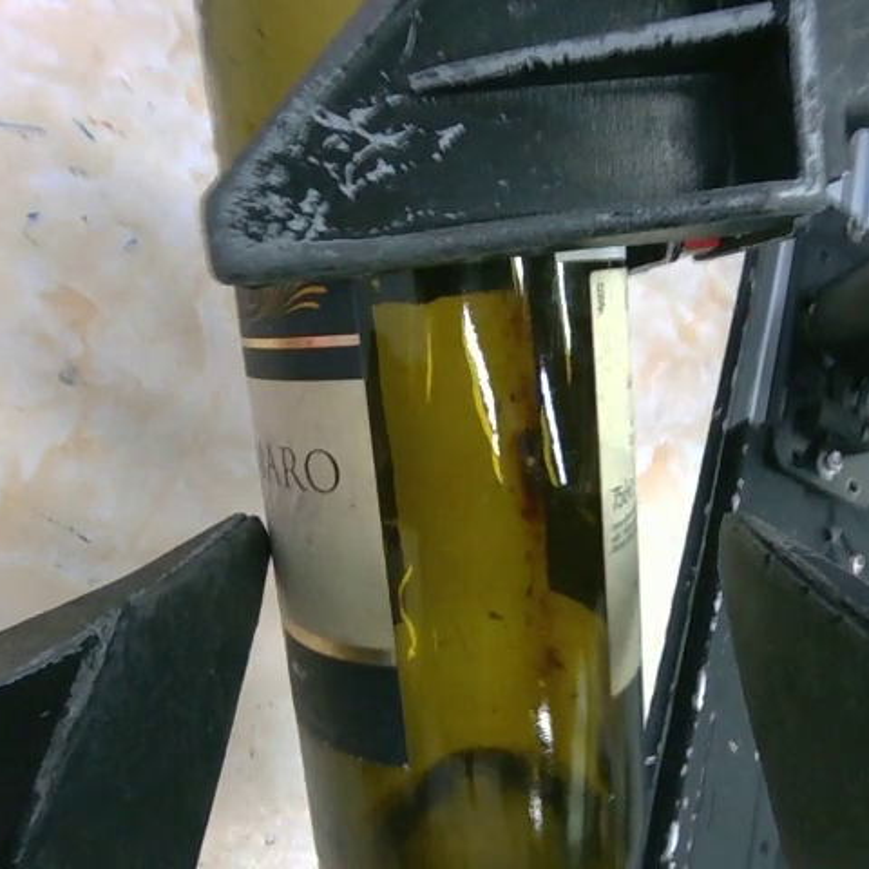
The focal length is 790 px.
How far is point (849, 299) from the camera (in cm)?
41.1
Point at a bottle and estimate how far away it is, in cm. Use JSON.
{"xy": [442, 375], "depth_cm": 11.3}
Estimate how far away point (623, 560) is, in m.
0.128
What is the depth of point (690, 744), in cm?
33.8
